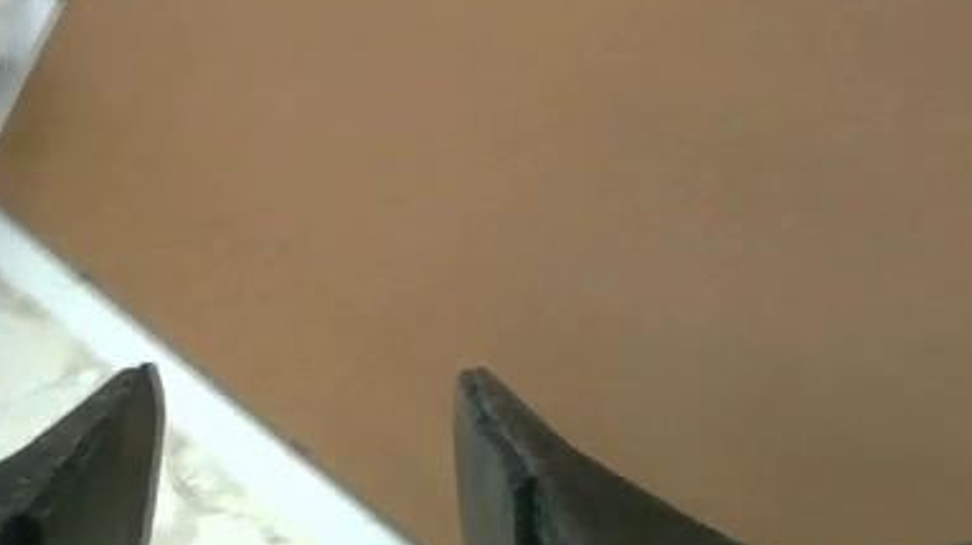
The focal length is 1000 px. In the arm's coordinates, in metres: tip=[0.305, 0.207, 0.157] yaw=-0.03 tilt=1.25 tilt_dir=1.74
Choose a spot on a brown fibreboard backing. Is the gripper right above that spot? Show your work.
Brown fibreboard backing: pixel (635, 31)
Going straight down, the gripper lands at: (589, 470)
Offset right in the picture ~ 0.026 m
Offset up in the picture ~ 0.114 m
Picture right, in the arm's axes = (cos(yaw), sin(yaw)) = (cos(-0.03), sin(-0.03)) = (1.000, -0.030)
Picture up, in the arm's axes = (-sin(yaw), cos(yaw)) = (0.030, 1.000)
Move = offset right * picture right + offset up * picture up = 0.026 * (1.000, -0.030) + 0.114 * (0.030, 1.000) = (0.029, 0.113) m
New position = tip + move = (0.305, 0.207) + (0.029, 0.113) = (0.334, 0.320) m
Distance to move = sqrt(0.029**2 + 0.113**2) = 0.117 m
Lined up (within 0.02 m)? 0.117 >= 0.02, so no
